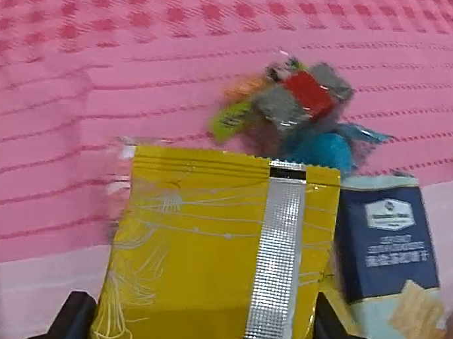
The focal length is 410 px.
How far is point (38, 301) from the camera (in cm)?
18.5
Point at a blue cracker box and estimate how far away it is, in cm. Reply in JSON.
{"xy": [388, 265], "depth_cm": 18.5}
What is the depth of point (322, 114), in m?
0.202
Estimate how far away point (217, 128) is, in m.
0.221
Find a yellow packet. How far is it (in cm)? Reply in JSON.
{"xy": [194, 239], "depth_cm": 11.4}
